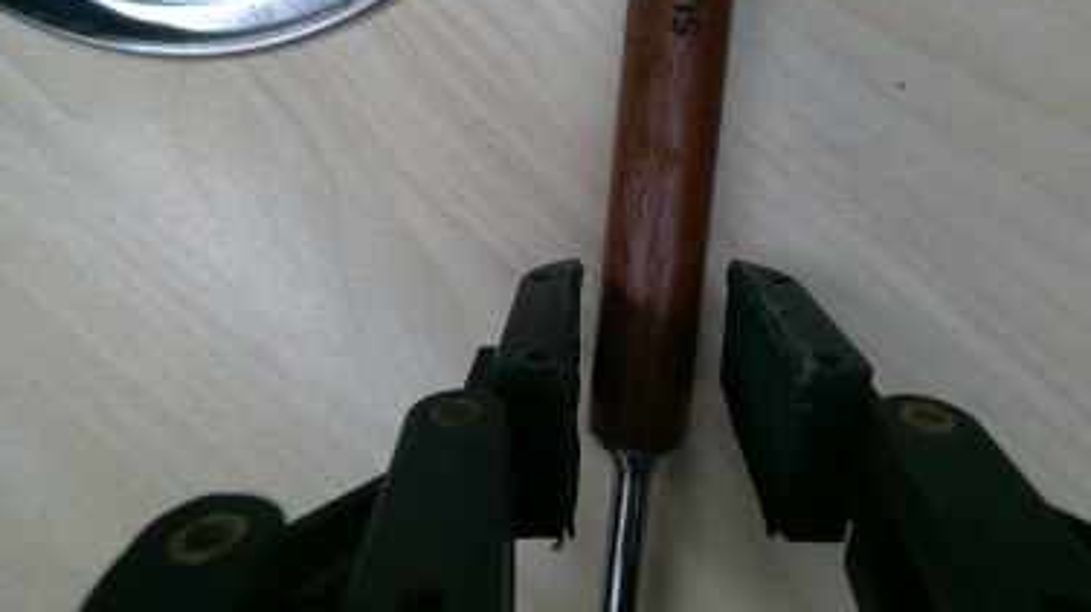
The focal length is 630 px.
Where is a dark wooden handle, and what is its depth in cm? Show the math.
Position in the image: (674, 134)
Opposite edges: (612, 176), (710, 186)
Apparent size = sqrt((710 - 612)^2 + (186 - 176)^2) = 99 px
True size: about 1.4 cm
Distance = focal length * true size / apparent size = 630 * 1.4 / 99 = 8.9 cm
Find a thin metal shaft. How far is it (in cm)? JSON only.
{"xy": [625, 526], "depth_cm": 9.2}
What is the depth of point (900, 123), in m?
0.12
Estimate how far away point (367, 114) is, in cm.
12.0
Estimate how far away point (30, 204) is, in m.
0.12
